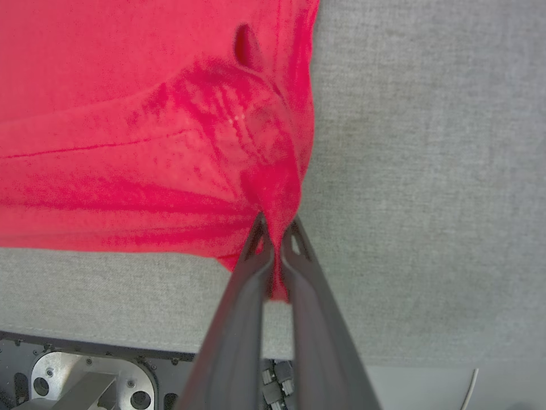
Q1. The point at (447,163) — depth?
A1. It's about 12.6 cm away.

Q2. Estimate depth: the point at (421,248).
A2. 13.4 cm from the camera.

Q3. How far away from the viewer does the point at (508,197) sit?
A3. 12.8 cm.

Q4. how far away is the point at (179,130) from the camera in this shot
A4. That's 12.0 cm.

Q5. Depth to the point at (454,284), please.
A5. Roughly 13.8 cm.

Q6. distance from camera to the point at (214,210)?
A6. 12.6 cm from the camera.

